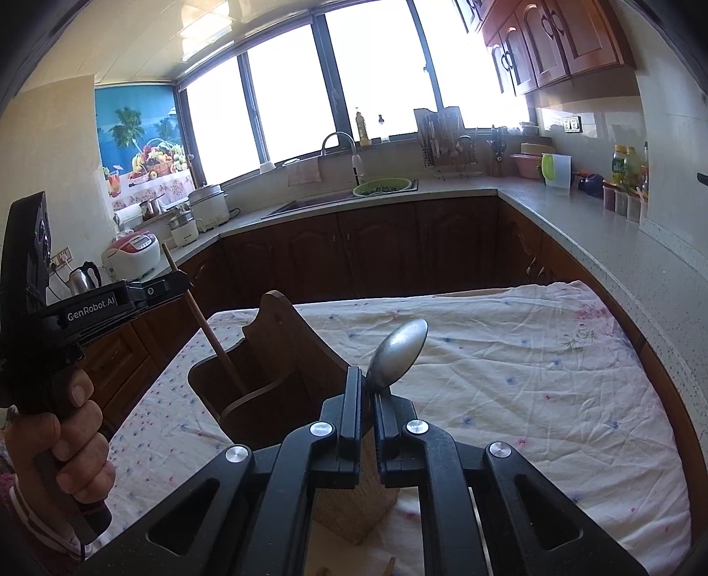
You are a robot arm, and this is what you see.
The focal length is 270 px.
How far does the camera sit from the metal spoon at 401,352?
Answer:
about 10cm
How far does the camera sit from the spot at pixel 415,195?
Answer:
about 106cm
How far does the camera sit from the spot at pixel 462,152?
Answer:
about 120cm
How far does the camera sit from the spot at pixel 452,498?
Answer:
about 5cm
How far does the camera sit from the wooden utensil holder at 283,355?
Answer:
about 17cm
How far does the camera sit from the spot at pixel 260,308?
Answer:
about 17cm
